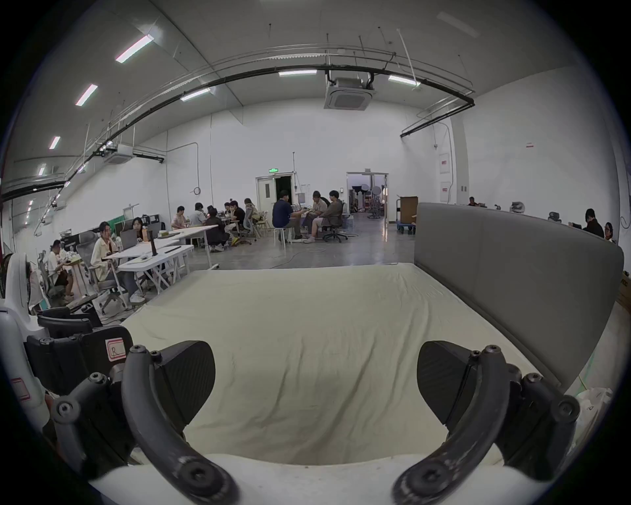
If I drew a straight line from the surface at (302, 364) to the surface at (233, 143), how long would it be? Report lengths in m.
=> About 7.96 metres.
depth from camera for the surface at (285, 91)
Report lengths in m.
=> About 5.05 metres.
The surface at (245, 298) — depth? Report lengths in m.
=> About 1.03 metres.
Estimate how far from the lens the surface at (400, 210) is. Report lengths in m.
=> About 5.21 metres.
